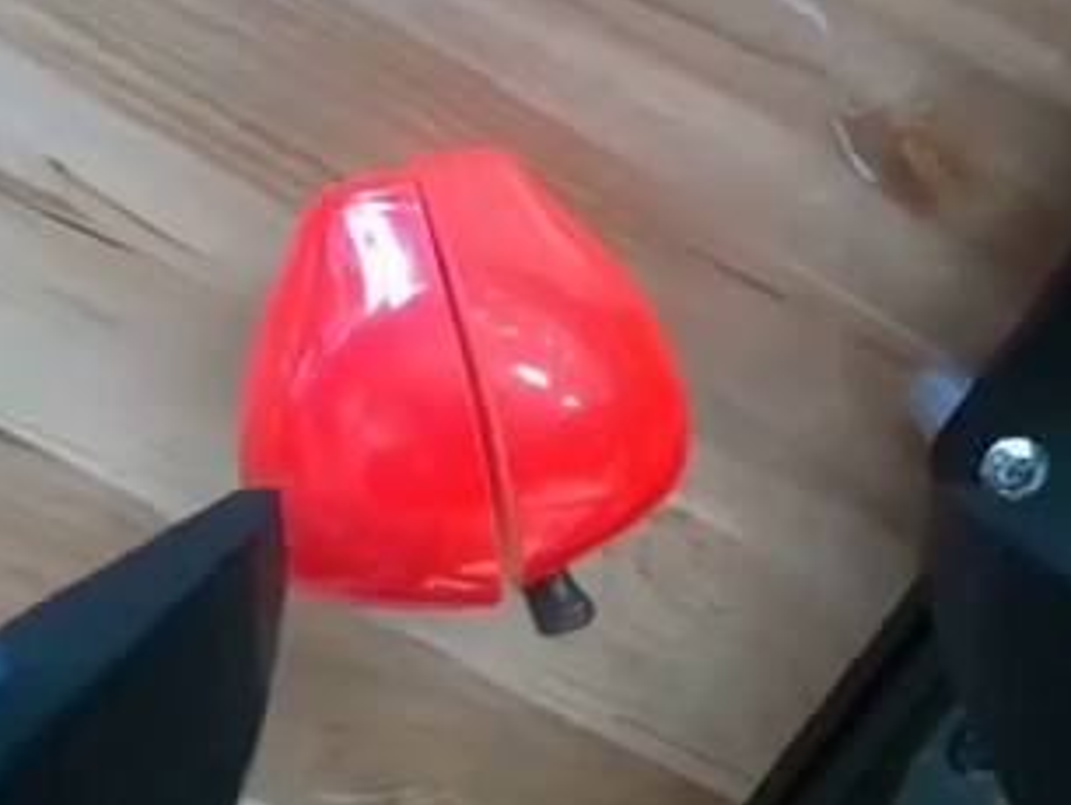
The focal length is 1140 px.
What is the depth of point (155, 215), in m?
0.17
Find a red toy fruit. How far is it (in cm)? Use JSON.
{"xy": [463, 393], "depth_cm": 13.1}
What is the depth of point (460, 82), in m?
0.17
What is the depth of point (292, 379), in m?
0.14
